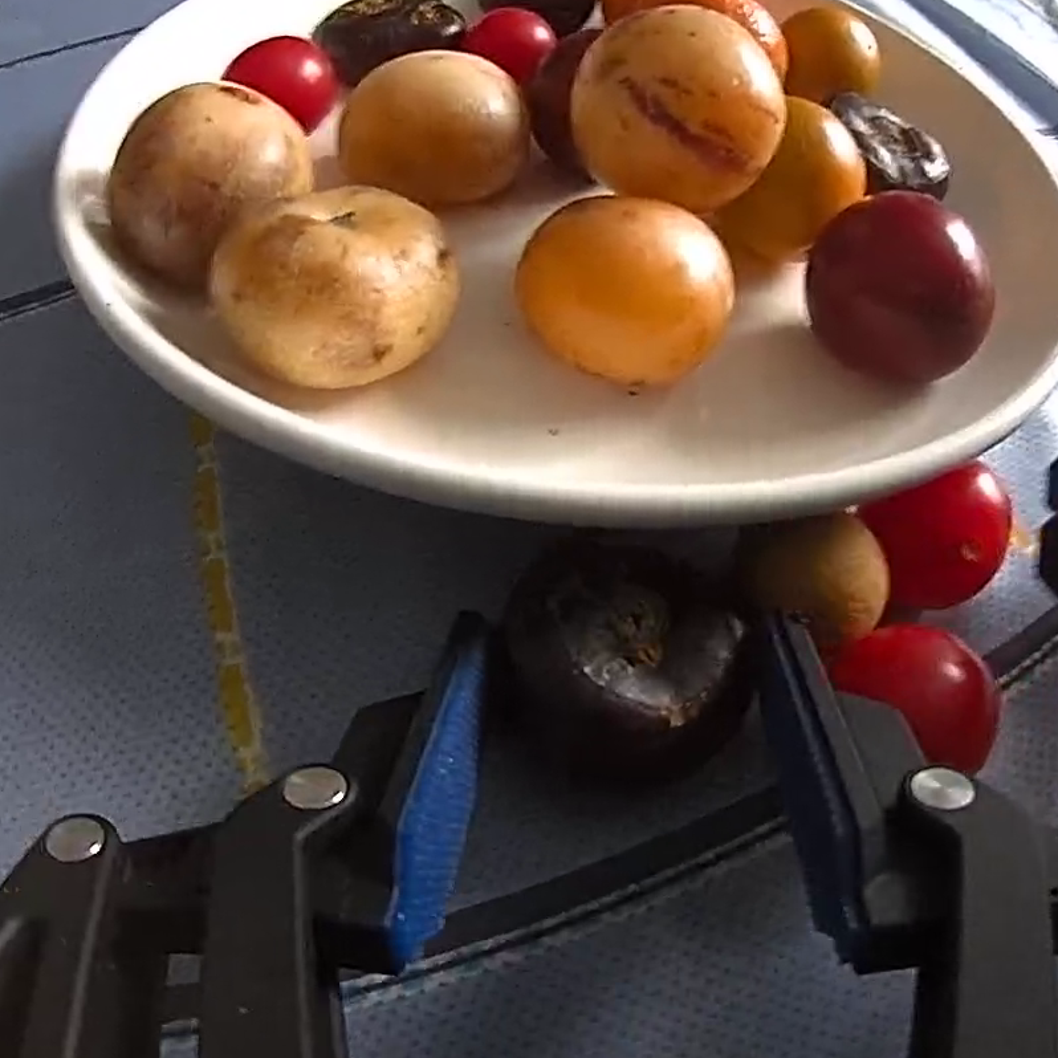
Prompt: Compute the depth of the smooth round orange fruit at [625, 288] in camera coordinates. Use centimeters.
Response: 13.8

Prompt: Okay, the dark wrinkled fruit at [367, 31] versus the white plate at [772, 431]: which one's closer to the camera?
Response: white plate

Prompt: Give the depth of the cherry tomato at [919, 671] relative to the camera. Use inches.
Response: 4.5

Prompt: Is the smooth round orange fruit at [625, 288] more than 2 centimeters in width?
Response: Yes.

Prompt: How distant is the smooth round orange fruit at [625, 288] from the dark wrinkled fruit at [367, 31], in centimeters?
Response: 13.5

